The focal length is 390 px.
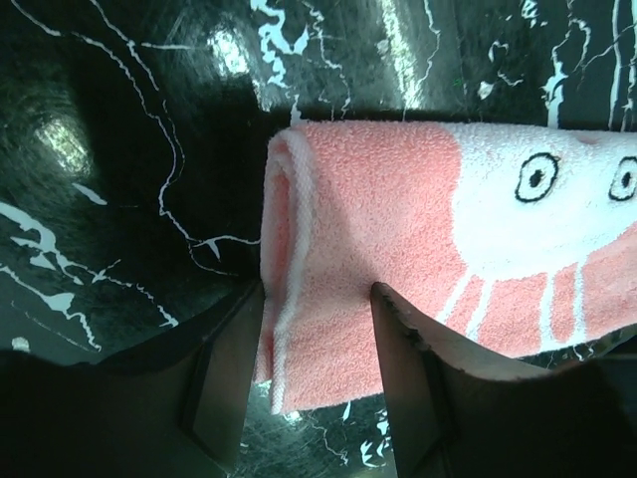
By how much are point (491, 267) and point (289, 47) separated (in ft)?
0.393

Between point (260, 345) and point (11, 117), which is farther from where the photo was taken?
point (260, 345)

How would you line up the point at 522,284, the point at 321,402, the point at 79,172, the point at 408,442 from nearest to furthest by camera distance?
the point at 408,442 → the point at 79,172 → the point at 321,402 → the point at 522,284

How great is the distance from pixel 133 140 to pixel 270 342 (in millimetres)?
81

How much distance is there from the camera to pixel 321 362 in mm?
153

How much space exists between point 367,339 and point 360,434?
105 millimetres

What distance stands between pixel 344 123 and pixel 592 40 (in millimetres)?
119

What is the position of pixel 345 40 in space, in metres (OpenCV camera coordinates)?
(0.008, -0.063, 0.121)

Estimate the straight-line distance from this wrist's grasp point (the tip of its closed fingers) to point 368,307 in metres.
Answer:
0.022

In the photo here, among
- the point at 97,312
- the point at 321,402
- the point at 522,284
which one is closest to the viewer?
the point at 97,312

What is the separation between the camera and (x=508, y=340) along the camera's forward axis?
0.642 ft

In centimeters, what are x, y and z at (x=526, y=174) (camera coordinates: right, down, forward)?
(7.7, -2.5, 14.4)

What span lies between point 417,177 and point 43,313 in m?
0.130

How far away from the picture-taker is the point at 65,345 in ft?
0.438

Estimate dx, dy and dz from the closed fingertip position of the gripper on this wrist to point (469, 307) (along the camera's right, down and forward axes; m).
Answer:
(0.070, 0.010, 0.027)

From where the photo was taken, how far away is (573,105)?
0.556ft

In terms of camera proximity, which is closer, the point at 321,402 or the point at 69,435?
the point at 69,435

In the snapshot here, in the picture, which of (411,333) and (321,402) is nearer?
(411,333)

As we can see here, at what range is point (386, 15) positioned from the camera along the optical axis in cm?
12.2

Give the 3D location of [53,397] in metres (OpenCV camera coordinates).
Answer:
(-0.029, 0.017, 0.041)

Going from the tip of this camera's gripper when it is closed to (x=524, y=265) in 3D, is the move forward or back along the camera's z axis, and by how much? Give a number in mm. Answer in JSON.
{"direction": "forward", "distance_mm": 25}

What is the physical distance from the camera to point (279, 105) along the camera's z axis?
12.3cm

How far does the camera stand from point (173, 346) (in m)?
0.083

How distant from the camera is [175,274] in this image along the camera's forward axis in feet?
0.448

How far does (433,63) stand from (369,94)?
2.6 centimetres

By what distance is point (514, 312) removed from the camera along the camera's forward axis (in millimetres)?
191

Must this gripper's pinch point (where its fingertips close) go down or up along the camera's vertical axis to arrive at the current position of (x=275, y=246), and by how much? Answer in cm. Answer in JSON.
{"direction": "up", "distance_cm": 1.8}
